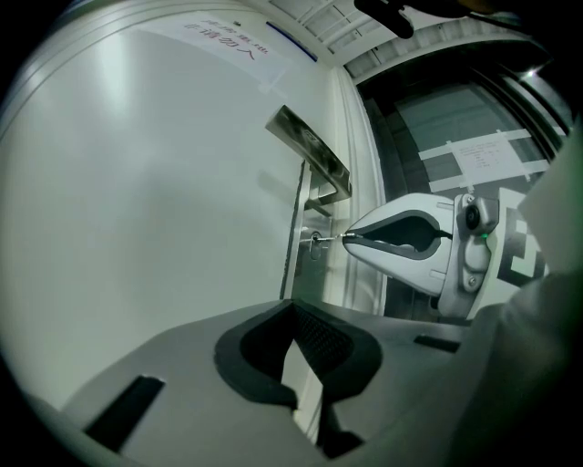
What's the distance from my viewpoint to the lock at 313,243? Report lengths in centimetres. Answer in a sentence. The distance between the lens and the lock at 313,243 is 18.4 centimetres.
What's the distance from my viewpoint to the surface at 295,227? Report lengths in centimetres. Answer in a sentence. The distance between the lens and the surface at 295,227 is 17.3 centimetres.
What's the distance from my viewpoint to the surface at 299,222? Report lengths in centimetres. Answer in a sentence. The distance between the lens and the surface at 299,222 is 17.6 centimetres.
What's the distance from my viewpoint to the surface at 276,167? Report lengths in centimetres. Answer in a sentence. The distance between the lens and the surface at 276,167 is 16.6 centimetres.
